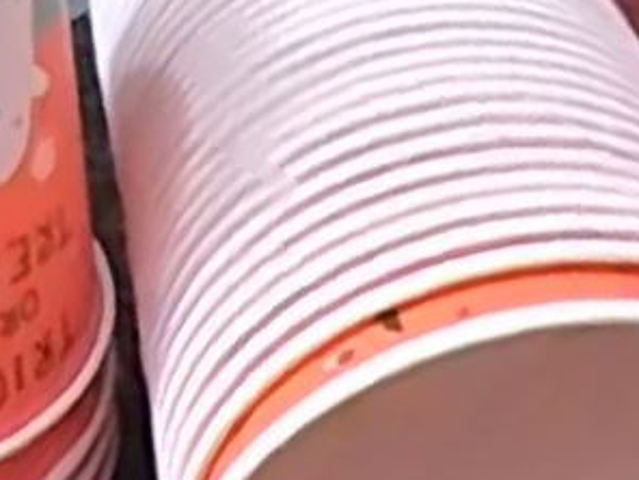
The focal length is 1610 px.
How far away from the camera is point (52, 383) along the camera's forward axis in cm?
44.4

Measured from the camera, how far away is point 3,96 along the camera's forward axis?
1.267ft

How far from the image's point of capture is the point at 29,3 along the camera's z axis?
38.4 cm

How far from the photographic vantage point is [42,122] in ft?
1.342
